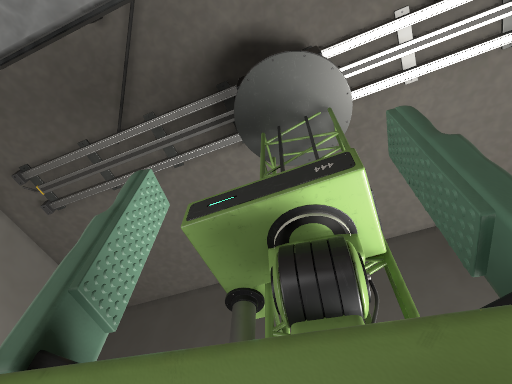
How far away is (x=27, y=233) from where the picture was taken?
6.916 feet

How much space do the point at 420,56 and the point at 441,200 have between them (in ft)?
5.36

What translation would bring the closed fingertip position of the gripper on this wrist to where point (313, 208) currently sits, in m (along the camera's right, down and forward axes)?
(0.098, 0.043, 0.432)

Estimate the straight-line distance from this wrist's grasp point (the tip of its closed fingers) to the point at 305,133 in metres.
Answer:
1.28

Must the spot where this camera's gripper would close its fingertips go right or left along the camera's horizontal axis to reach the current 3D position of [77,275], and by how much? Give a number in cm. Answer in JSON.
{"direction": "left", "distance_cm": 5.8}

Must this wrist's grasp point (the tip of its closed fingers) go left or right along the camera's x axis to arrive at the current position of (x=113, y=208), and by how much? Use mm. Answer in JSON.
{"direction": "left", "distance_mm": 60}

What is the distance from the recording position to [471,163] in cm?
8.7

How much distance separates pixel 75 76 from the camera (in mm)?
1534

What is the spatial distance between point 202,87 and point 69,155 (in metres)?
0.83

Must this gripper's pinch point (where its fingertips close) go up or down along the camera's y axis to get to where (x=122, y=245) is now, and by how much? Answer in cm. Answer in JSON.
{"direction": "down", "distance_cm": 3.3}

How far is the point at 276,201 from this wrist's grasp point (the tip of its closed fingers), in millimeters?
429

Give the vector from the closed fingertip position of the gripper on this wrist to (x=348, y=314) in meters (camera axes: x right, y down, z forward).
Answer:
(0.129, 0.191, 0.321)

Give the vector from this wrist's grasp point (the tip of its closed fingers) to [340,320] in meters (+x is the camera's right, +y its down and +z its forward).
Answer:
(0.117, 0.198, 0.318)

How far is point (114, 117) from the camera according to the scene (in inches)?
64.74

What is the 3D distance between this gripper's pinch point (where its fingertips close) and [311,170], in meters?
0.45

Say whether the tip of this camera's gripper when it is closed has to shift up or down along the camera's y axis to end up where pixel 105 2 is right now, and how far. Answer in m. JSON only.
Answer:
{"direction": "up", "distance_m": 0.412}

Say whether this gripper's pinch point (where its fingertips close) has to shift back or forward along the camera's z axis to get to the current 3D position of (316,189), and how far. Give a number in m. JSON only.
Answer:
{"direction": "forward", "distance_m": 0.411}

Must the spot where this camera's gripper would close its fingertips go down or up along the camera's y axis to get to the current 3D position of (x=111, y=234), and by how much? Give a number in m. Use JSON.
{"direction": "down", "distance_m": 0.028}

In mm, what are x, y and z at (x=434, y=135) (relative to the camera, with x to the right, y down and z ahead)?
(57, -18, 103)

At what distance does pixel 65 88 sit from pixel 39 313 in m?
1.80
